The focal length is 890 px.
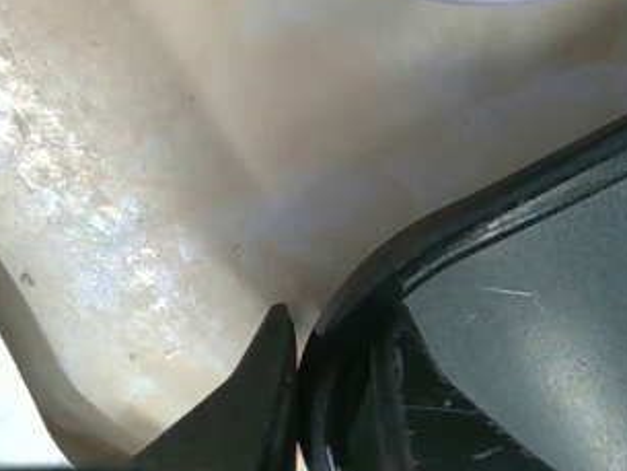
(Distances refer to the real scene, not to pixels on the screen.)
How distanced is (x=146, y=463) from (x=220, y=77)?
61 millimetres

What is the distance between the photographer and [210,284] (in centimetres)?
14.8

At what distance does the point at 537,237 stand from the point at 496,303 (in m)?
0.014

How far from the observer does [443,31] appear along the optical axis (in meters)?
0.127

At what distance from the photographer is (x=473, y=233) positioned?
140 millimetres

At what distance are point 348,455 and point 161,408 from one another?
3.5cm

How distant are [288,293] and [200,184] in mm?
25

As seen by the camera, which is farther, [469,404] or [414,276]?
[414,276]

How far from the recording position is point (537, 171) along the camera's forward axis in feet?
0.455

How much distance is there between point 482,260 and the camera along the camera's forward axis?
14.8 cm

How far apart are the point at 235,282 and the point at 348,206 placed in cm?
2.3

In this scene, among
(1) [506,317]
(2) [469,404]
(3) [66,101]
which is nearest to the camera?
(2) [469,404]

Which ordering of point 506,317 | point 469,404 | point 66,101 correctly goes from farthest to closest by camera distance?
point 506,317 > point 66,101 > point 469,404

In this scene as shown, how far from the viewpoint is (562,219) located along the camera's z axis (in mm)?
144

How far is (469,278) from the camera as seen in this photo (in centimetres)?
15.0

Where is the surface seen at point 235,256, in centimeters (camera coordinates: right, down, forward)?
(-1.2, 0.3, 14.5)

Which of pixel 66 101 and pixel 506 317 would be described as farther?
pixel 506 317

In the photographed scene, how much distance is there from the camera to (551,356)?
0.160 metres

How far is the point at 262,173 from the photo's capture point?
137mm

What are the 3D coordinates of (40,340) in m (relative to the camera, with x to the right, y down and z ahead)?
(-0.046, 0.018, 0.152)

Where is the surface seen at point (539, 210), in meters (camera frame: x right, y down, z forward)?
(0.036, -0.004, 0.141)

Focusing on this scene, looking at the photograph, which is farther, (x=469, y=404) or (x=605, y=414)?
(x=605, y=414)

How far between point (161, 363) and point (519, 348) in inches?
2.49
